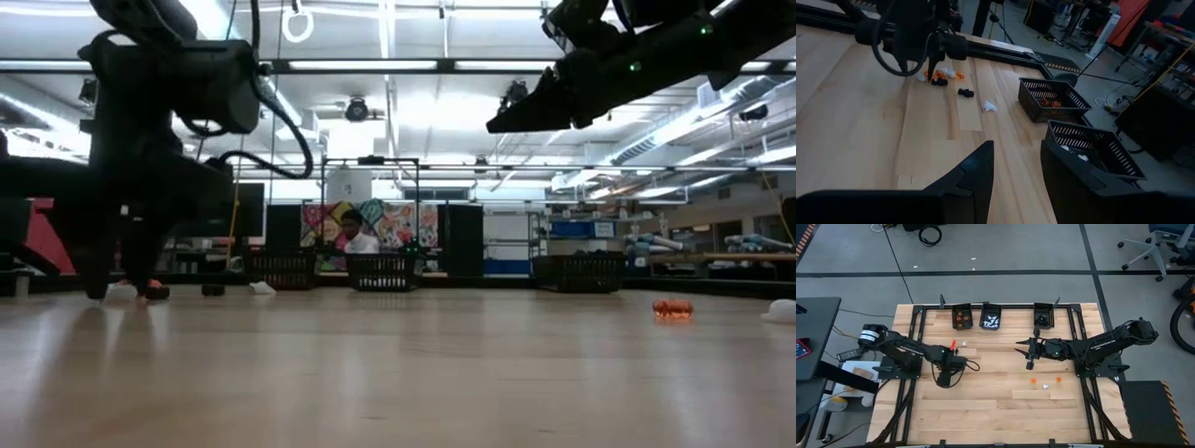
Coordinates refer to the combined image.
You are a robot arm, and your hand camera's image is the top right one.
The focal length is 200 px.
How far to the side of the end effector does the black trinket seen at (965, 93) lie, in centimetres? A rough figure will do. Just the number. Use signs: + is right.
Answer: -8
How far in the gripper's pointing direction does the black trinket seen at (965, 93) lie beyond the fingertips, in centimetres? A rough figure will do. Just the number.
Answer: 33
